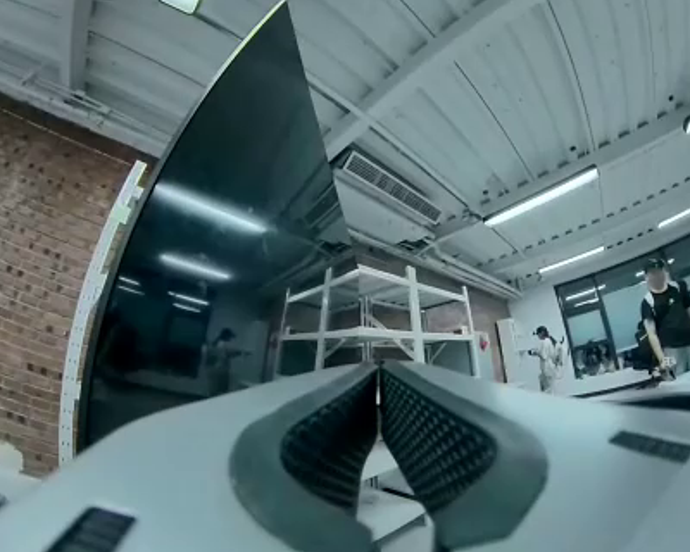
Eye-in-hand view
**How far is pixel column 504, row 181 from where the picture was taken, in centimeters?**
232 centimeters.

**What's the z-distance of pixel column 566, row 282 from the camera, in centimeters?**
468 centimeters.

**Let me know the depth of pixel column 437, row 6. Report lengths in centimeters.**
90 centimeters.

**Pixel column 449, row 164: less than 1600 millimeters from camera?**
No.

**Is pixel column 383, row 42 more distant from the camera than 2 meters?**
No.

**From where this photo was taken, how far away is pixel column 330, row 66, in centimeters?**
133 centimeters.

